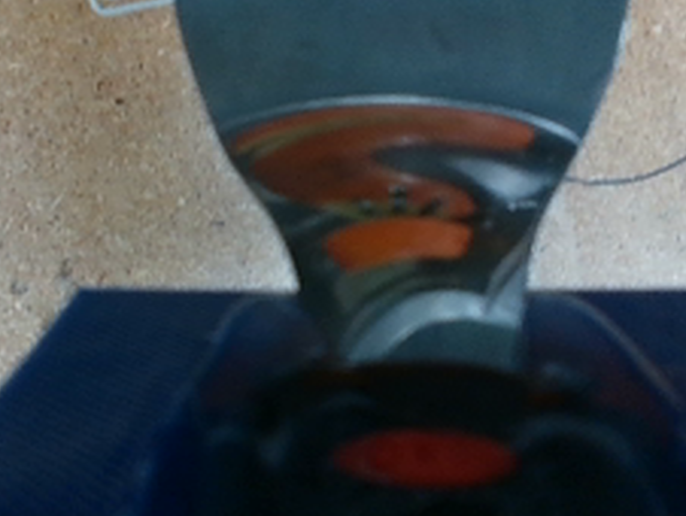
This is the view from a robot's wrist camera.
> How far would I have to move to get from the surface at x=162, y=74 to the surface at x=657, y=226 in a straight line in centimetres? Format: JSON
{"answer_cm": 15.8}
> Compute the norm of the vector from the surface at x=86, y=186 to the surface at x=13, y=213. Use centimetres. Format: JSON
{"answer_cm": 2.1}
> At what distance from the camera does the surface at x=13, y=213 appear in centimetres? Format: JSON
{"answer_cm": 25.1}
> how far behind the surface at x=7, y=86, depth-wise, is the surface at x=657, y=226 in centimetres? Format: JSON
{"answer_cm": 4.6}
